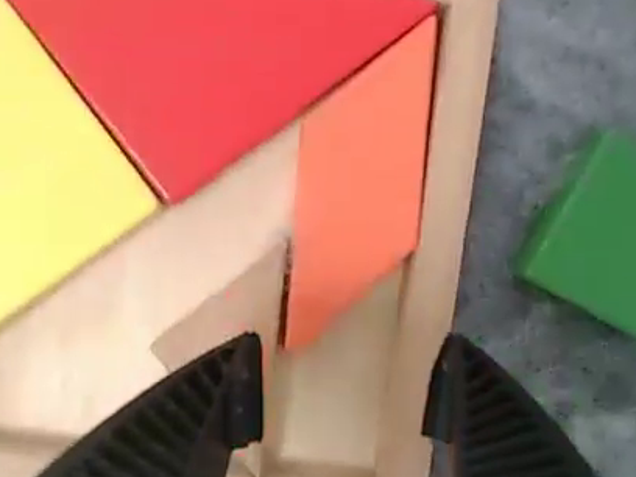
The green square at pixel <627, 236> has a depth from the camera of 15 cm.
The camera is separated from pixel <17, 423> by 14 cm.
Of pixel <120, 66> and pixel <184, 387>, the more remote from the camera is pixel <120, 66>.
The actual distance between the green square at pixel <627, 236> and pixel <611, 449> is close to 5 cm.
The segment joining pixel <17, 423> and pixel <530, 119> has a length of 13 cm.
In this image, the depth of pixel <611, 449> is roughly 16 cm.
